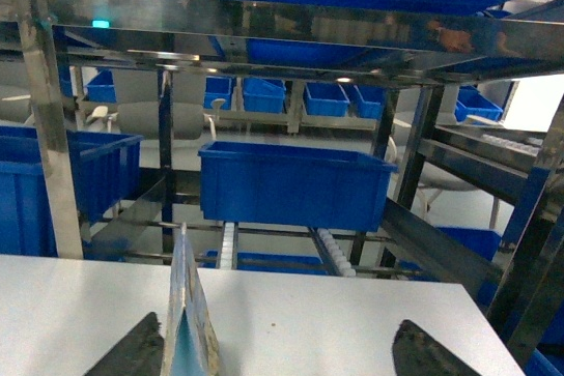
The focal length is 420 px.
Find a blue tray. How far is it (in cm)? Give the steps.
Location: (254, 182)
Edges: (201, 179), (385, 192)
Size in pixels = sqrt((385 - 201)**2 + (192 - 179)**2) = 184 px
Actual size ~ 43.5 cm
Distance from the camera = focal length * actual size / size in pixels = 420 * 43.5 / 184 = 99.3 cm
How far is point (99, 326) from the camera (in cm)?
49.1
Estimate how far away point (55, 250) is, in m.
0.709
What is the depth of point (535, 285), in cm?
62.7
